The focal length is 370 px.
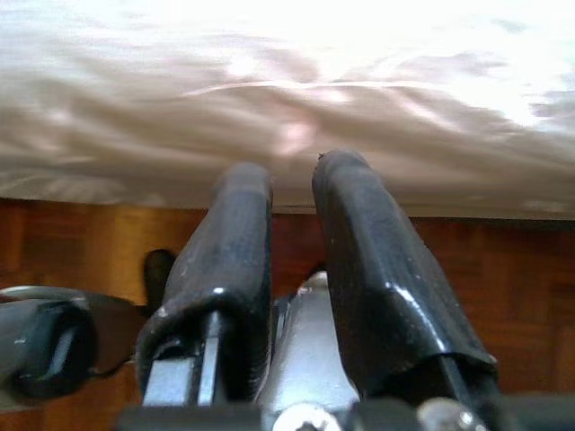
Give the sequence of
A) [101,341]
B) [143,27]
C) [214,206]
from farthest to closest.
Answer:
[101,341]
[143,27]
[214,206]

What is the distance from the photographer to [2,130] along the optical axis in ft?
1.02

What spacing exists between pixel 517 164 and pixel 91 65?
1.181ft

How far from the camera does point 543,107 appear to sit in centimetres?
27.8

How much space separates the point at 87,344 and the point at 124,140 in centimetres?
20.1

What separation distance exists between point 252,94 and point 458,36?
0.17 meters

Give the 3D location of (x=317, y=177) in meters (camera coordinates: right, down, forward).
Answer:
(0.008, -0.009, 0.091)

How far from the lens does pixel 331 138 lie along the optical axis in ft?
0.99

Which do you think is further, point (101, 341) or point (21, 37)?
point (101, 341)

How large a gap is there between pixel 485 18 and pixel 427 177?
131mm

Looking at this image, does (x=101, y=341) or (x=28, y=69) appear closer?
(x=28, y=69)

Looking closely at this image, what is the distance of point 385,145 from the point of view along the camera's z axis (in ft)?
0.99

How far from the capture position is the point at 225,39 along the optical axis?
0.900ft

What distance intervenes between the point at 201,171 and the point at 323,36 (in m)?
0.16

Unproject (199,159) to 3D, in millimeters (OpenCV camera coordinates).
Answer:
(-77, -47, 323)

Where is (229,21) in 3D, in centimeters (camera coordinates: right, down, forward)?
(-4.3, -14.6, 27.4)

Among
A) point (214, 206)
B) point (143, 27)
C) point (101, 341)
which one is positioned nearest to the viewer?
point (214, 206)

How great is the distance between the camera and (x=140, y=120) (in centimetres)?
29.7

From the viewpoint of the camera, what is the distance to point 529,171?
1.016 ft

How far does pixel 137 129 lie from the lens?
303 millimetres

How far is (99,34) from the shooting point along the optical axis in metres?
0.28

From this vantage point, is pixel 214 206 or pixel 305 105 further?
pixel 305 105
